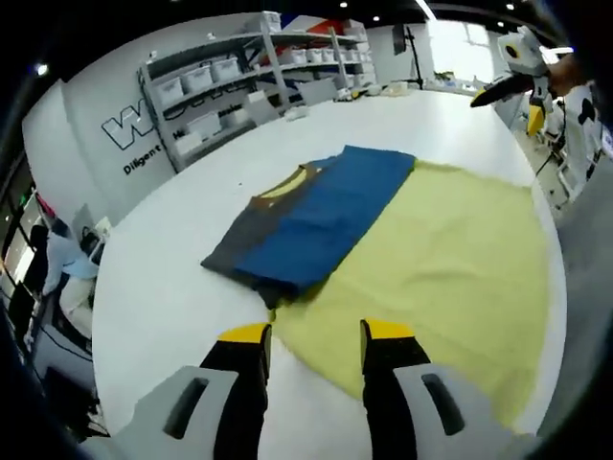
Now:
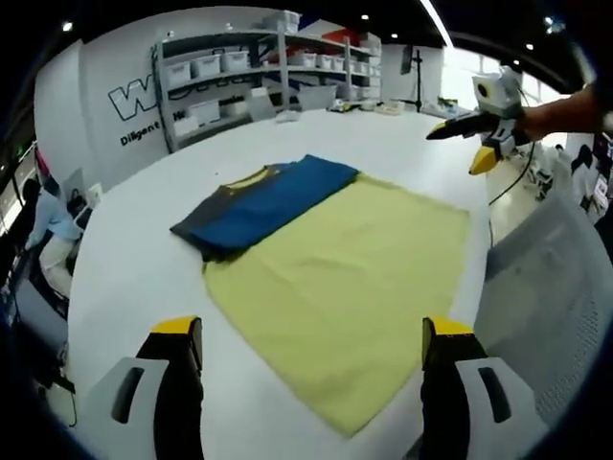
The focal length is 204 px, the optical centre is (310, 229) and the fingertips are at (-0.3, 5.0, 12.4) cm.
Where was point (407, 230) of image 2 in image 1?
[490, 218]
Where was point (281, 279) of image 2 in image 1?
[391, 312]
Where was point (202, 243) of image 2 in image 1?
[258, 281]
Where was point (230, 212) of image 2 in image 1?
[279, 228]
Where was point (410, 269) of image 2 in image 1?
[512, 264]
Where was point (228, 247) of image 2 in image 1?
[301, 282]
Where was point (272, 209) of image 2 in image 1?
[338, 216]
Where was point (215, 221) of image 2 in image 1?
[262, 244]
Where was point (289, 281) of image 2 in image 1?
[404, 312]
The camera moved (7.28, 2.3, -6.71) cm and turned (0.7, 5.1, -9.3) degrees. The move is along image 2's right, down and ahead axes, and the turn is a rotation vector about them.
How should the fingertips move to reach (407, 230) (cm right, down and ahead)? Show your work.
In image 1: (490, 218)
Lens distortion: too large to triangulate
Depth by eye ≈ 27.0 cm
Right of the camera ≈ 13.9 cm
Down from the camera ≈ 0.1 cm
From the fingertips = (right, down, depth) - fingertips = (13.9, 0.1, 27.0) - (-0.3, 5.0, 12.4) = (14.2, -4.9, 14.6) cm
Between the fingers? no
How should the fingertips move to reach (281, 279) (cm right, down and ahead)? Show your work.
In image 1: (391, 312)
Lens distortion: too large to triangulate
Depth by eye ≈ 22.2 cm
Right of the camera ≈ -3.3 cm
Down from the camera ≈ 5.6 cm
From the fingertips = (right, down, depth) - fingertips = (-3.3, 5.6, 22.2) - (-0.3, 5.0, 12.4) = (-3.0, 0.6, 9.8) cm
Between the fingers? no
